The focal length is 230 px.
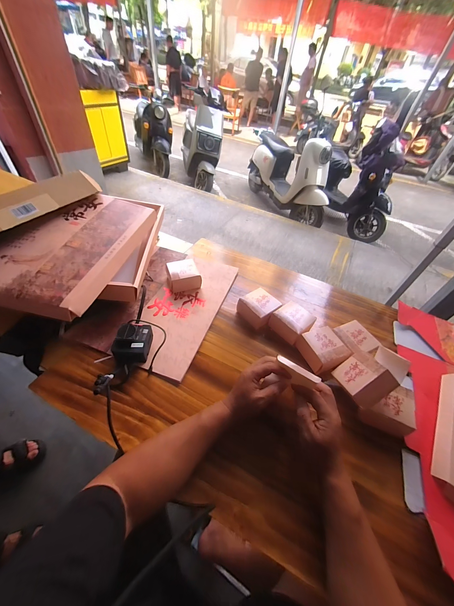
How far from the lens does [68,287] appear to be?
50.2 cm

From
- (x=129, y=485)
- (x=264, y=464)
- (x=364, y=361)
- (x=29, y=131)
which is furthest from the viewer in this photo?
(x=29, y=131)

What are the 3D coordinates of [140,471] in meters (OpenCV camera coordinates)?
(-0.129, 0.251, 0.343)

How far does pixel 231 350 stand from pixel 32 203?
2.113 feet

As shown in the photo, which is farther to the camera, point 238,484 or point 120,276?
point 120,276

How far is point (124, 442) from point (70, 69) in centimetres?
282.3

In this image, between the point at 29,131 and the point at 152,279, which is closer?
the point at 152,279

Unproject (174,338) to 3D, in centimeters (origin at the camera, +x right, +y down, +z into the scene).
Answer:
(-13.4, 9.1, 58.9)

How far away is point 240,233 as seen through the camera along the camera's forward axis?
8.559 feet

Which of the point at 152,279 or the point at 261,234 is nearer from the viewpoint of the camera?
the point at 152,279

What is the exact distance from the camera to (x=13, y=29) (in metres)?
1.53

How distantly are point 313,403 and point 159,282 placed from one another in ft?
1.80

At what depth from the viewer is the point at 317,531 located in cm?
36.2

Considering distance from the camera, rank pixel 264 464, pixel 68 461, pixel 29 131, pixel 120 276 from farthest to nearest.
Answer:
pixel 29 131, pixel 68 461, pixel 120 276, pixel 264 464

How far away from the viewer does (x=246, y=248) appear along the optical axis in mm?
2425

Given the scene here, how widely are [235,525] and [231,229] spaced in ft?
8.43

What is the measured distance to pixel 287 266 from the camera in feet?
7.39

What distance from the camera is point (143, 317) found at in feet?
2.03

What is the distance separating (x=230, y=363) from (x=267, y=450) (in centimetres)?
19.5

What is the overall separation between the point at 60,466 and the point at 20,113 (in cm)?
253.6

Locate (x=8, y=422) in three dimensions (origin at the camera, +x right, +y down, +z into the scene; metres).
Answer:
(-1.073, 0.586, 1.132)

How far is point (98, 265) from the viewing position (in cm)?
55.5

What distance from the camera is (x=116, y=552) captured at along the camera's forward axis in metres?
0.28
